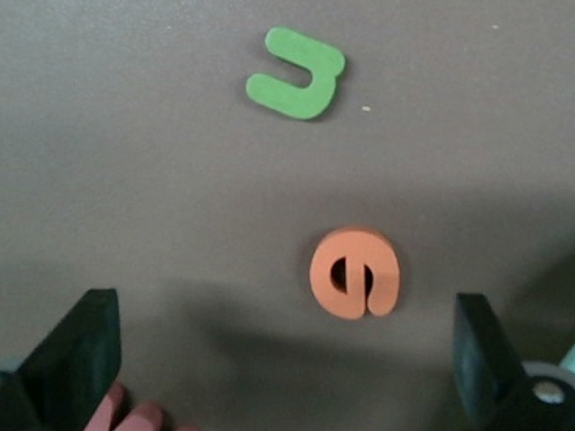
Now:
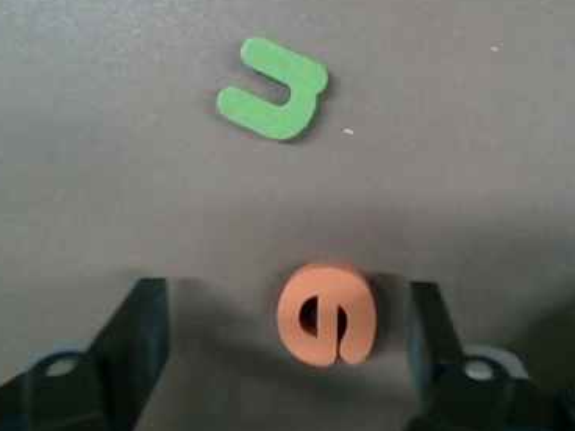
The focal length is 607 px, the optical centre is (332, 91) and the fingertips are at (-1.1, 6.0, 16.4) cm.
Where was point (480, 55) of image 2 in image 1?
[482, 33]
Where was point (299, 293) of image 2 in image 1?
[329, 255]
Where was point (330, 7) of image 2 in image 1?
out of view
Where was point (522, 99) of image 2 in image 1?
[523, 71]
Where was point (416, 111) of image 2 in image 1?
[426, 87]
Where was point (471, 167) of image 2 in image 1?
[478, 136]
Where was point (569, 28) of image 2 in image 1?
[563, 5]
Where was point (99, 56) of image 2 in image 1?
[136, 52]
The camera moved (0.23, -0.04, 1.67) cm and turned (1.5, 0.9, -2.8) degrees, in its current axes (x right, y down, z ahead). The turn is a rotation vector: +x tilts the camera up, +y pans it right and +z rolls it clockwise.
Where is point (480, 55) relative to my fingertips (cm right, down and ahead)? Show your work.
In image 1: (482, 33)
Lens distortion: small
Without the rotation = (482, 33) rotated by (-1.5, -0.9, 2.8) degrees = (474, 56)
Disparity in x = 474 - 480 = -6 px, too small to triangulate
Depth by eye ≈ 16.5 cm
Right of the camera = (x - centre x) × depth / focal length = (480 - 332) × 16.5 / 607 = 4.0 cm
Down from the camera = (y - centre y) × depth / focal length = (55 - 91) × 16.5 / 607 = -1.0 cm
From the fingertips = (right, down, depth) - fingertips = (4.0, -1.0, 16.5) - (-1.1, 6.0, 16.4) = (5.1, -7.0, 0.1) cm
Between the fingers? no
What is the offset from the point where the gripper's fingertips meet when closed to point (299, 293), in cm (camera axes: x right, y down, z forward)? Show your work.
In image 1: (329, 255)
Lens distortion: small
Without the rotation = (329, 255) rotated by (-1.5, -0.9, 2.8) degrees = (311, 272)
Disparity in y = 272 - 293 = -21 px
Pixels from centre = 272 - 91 = 181 px
Depth = (focal length × move down - pixels from centre × move ahead) / disparity = (607 × (-0.04) - 181 × 1.67) / (-21) = (-24.28 - 302.27) / (-21) = -326.55 / (-21) = 15.6 cm
Right of the camera = (x - centre x) × depth / focal length = (299 - 332) × 15.6 / 607 = -0.8 cm
Down from the camera = (y - centre y) × depth / focal length = (293 - 91) × 15.6 / 607 = 5.2 cm
From the fingertips = (right, down, depth) - fingertips = (-0.8, 5.2, 15.6) - (-1.1, 6.0, 16.4) = (0.3, -0.8, -0.8) cm
Between the fingers? yes
